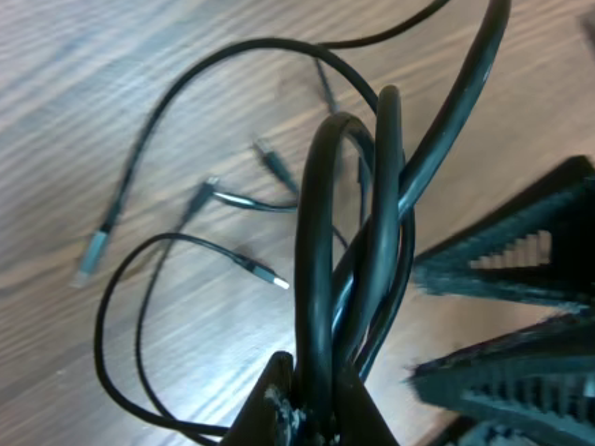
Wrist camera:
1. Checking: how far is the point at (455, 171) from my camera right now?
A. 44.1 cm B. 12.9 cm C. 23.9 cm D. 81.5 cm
A. 44.1 cm
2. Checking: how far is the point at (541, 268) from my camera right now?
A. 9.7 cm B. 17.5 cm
B. 17.5 cm
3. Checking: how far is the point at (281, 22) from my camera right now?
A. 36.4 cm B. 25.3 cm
A. 36.4 cm
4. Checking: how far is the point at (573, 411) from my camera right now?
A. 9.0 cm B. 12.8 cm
B. 12.8 cm
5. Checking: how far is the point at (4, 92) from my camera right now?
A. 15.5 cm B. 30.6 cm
B. 30.6 cm
